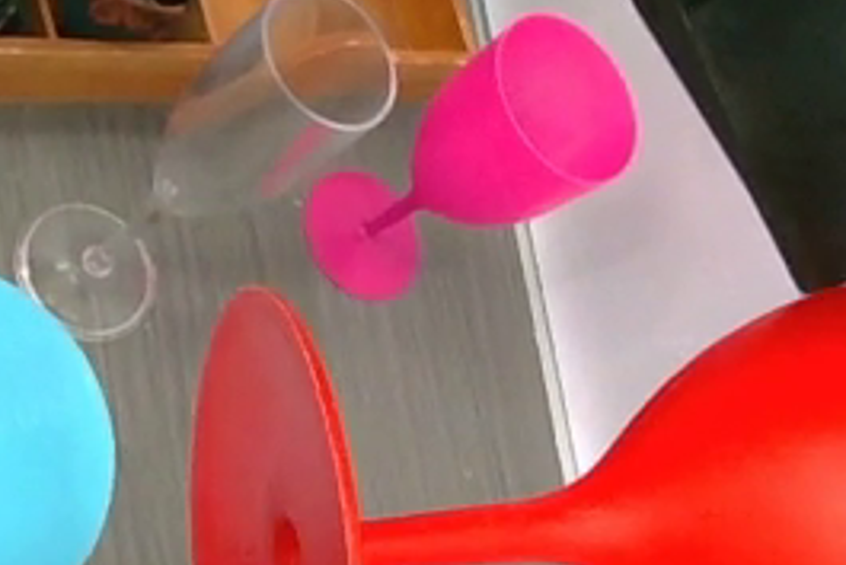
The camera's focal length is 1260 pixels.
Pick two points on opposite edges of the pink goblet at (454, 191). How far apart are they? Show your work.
Physical size ≈ 18.3 cm
Edges: (340, 286), (611, 62)
Size in the image = √((611 - 340)² + (286 - 62)²) = 352 px
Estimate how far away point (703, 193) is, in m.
0.682
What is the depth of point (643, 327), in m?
0.718
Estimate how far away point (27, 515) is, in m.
0.254
